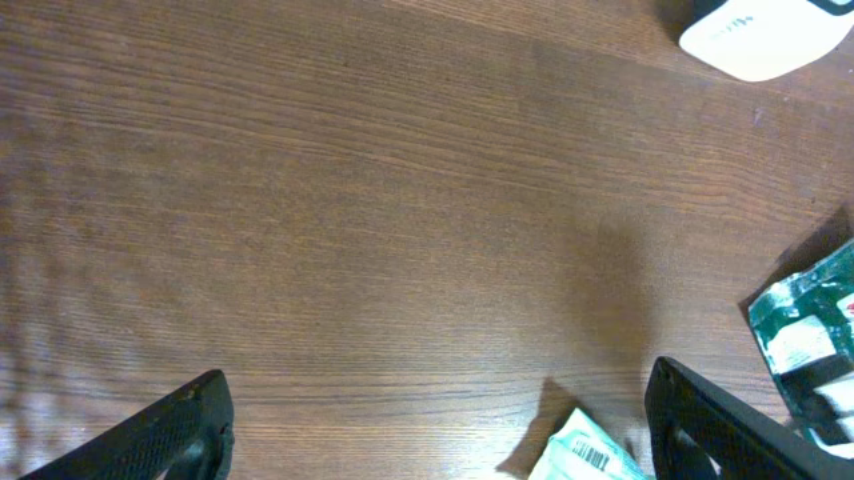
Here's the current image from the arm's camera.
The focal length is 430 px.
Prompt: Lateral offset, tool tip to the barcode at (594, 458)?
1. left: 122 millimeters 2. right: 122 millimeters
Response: 2. right: 122 millimeters

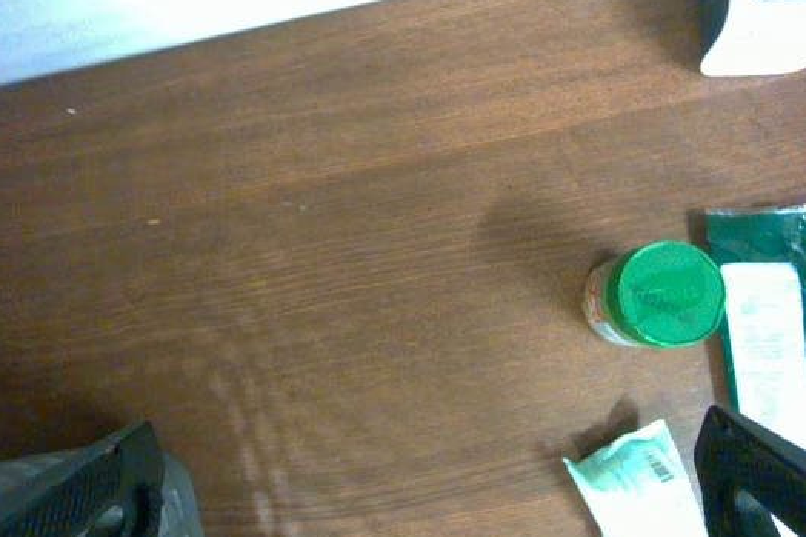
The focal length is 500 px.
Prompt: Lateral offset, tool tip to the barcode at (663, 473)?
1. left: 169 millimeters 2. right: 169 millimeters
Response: 2. right: 169 millimeters

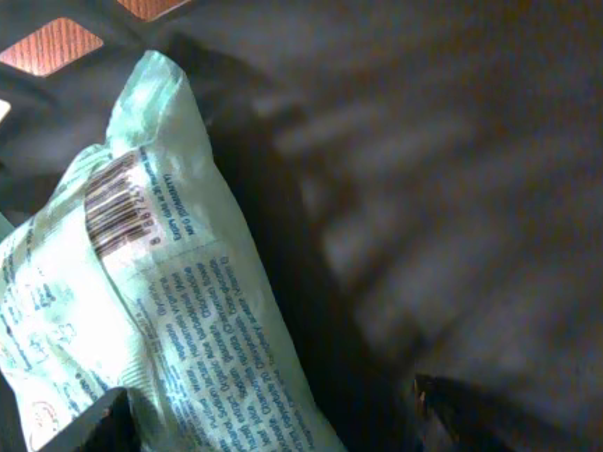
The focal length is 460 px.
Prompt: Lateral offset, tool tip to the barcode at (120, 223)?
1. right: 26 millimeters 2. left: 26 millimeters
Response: 2. left: 26 millimeters

